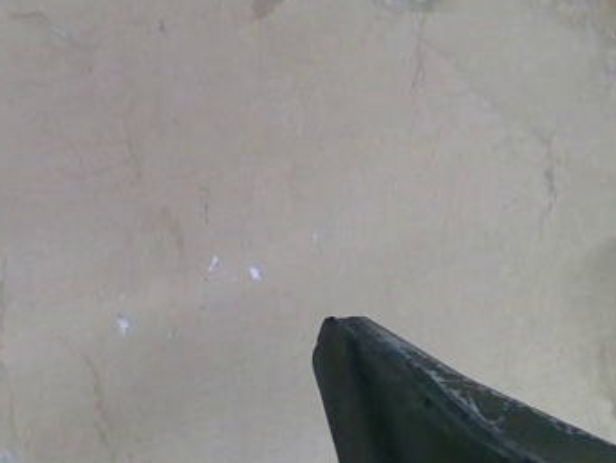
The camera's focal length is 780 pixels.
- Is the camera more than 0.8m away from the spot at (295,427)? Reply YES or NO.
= NO
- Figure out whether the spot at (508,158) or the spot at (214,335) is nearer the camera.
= spot at (214,335)
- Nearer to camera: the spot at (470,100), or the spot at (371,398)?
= spot at (371,398)
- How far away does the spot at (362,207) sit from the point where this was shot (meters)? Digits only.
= 0.423
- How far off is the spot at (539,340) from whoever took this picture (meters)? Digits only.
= 0.448
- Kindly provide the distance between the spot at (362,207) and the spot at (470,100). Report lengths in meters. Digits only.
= 0.096
